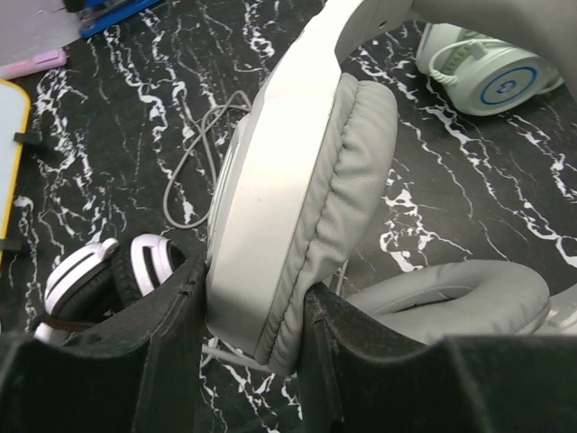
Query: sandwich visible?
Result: no
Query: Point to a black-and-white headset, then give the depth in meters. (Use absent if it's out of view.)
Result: (96, 280), 0.350m
